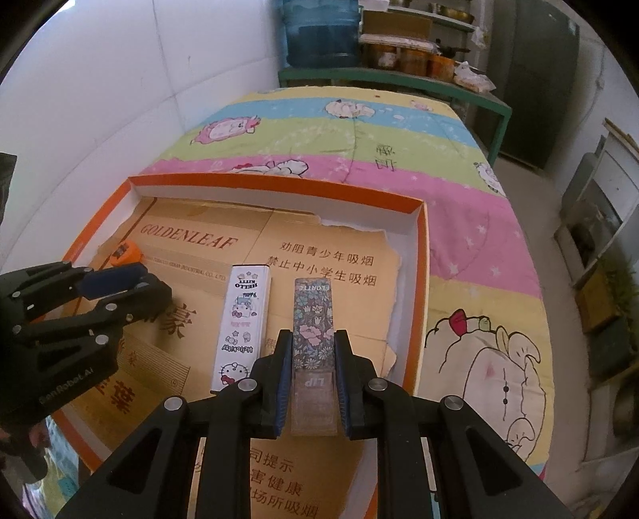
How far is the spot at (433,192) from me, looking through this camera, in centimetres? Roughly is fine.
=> 21 centimetres.
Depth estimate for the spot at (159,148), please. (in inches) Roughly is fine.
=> 13 inches.
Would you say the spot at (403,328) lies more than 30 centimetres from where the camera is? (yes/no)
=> No.
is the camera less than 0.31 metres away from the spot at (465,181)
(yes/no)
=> Yes.
